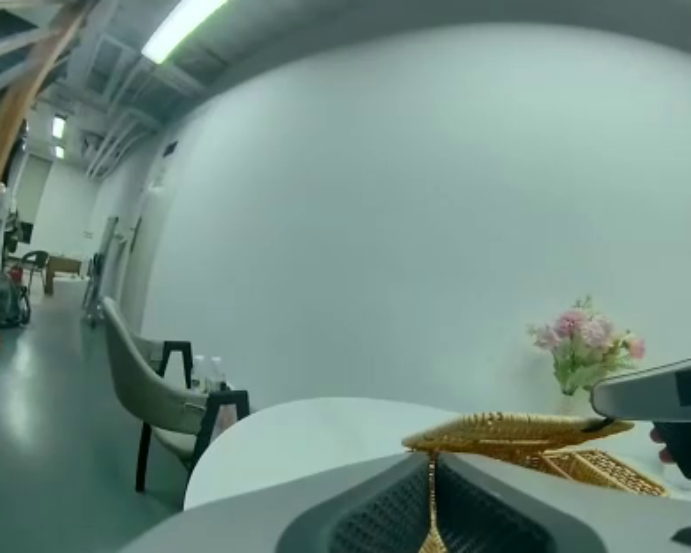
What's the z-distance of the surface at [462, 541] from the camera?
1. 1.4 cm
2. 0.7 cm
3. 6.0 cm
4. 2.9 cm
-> 3. 6.0 cm
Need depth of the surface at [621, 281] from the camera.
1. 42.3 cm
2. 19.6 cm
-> 1. 42.3 cm
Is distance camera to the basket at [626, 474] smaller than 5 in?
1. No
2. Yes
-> 1. No
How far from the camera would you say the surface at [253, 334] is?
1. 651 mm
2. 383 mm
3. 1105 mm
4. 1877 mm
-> 3. 1105 mm
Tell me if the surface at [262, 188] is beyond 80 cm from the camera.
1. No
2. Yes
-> 2. Yes
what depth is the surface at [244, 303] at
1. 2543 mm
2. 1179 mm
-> 2. 1179 mm
